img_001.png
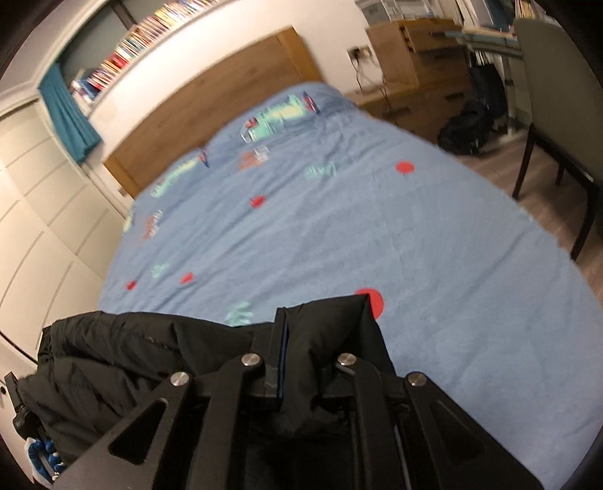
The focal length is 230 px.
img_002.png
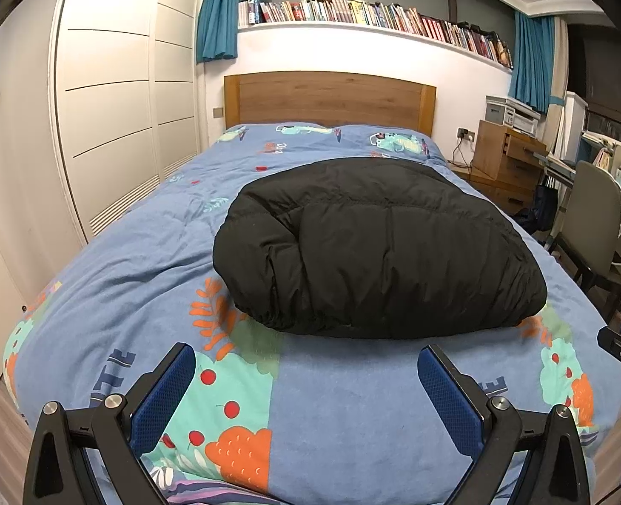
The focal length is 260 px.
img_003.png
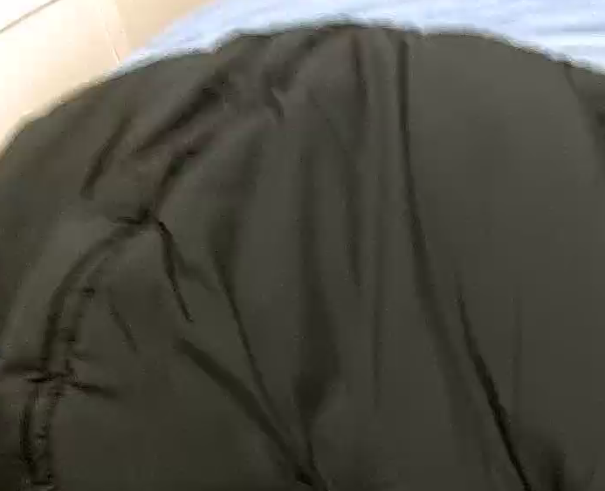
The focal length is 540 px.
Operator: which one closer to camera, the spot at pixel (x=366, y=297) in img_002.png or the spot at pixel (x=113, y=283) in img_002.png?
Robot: the spot at pixel (x=366, y=297) in img_002.png
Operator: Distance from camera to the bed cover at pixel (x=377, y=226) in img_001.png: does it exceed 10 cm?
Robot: yes
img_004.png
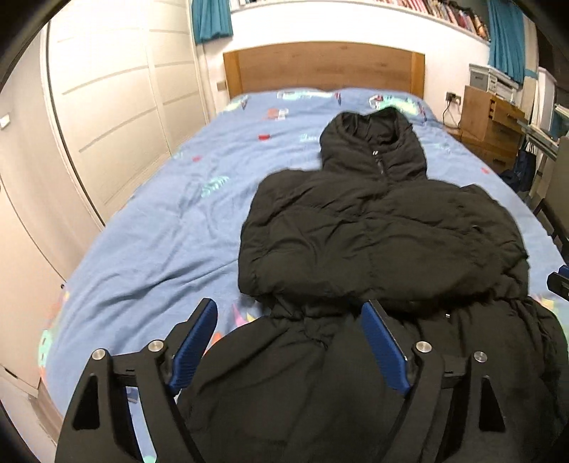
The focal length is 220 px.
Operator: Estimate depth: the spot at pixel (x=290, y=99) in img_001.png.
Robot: 91.2 cm
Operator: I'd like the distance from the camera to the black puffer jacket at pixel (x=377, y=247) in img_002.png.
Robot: 30.4 cm
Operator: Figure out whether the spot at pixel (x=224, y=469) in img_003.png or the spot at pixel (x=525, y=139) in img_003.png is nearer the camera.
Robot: the spot at pixel (x=224, y=469) in img_003.png
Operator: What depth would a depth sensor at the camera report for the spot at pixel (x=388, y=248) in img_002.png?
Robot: 30.4 cm
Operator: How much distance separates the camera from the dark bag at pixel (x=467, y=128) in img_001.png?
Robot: 83.1 cm
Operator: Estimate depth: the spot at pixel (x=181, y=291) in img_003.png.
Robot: 14.2 cm
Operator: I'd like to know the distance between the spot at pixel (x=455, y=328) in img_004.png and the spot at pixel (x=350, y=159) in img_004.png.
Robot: 39.2 cm
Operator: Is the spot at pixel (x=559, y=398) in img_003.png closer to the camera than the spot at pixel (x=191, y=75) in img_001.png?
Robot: yes
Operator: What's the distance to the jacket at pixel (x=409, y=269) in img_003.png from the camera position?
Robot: 13.1 cm
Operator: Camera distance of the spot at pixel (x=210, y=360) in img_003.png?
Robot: 12.9 cm
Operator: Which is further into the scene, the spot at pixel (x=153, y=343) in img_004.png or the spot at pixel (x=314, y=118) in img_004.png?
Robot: the spot at pixel (x=314, y=118) in img_004.png
